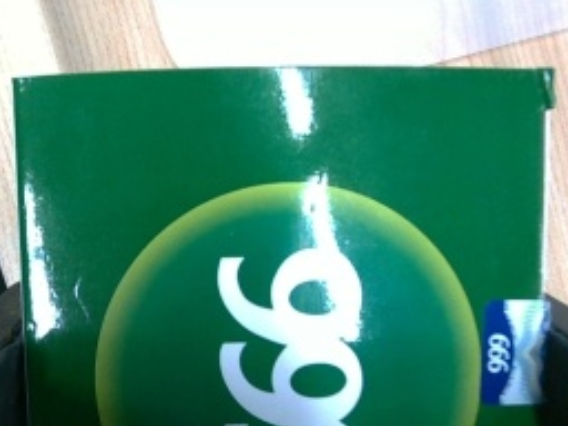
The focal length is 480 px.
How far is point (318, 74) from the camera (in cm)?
6.6
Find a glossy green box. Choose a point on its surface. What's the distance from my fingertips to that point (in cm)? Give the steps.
Where the fingertips would meet: at (261, 291), depth ~ 11.2 cm
Glossy green box: at (280, 216), depth ~ 6.8 cm
Forward = object depth - fingertip depth = 6.8 - 11.2 = -4.4 cm
Right of the fingertips ~ -0.1 cm
Down from the fingertips ~ -1.3 cm
Straight-line distance = sqrt(forward**2 + right**2 + down**2) = sqrt((-4.4)**2 + (-0.1)**2 + (-1.3)**2) = 4.6 cm
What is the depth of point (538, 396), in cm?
7.3
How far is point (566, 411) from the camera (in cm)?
6.9
